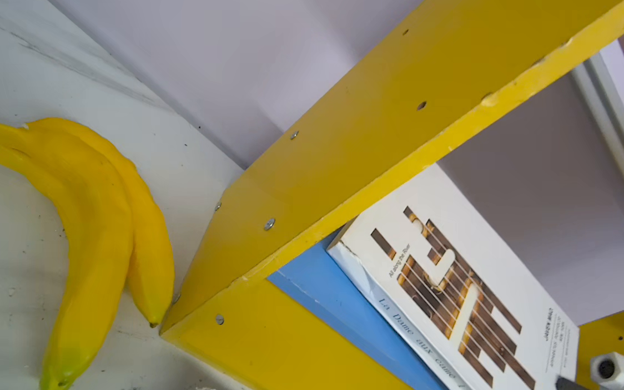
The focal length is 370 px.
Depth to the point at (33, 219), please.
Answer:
300 mm
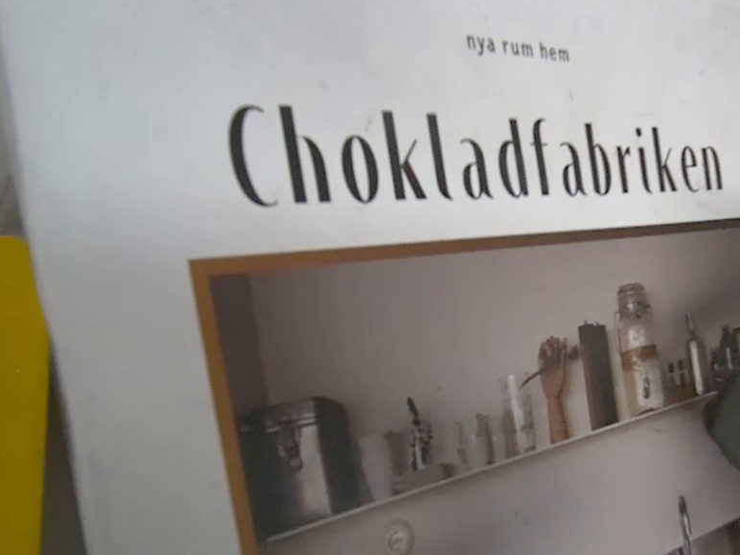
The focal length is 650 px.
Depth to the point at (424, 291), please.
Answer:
118 mm
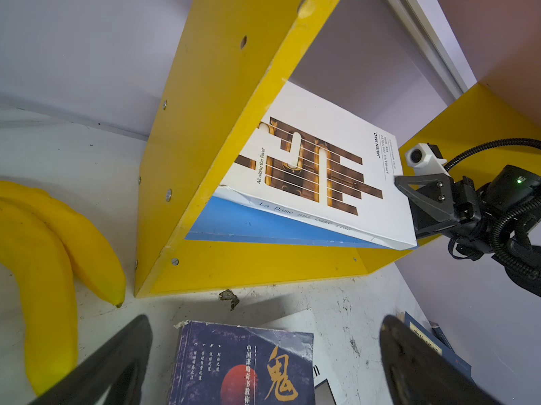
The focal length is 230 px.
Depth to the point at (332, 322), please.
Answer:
422 mm
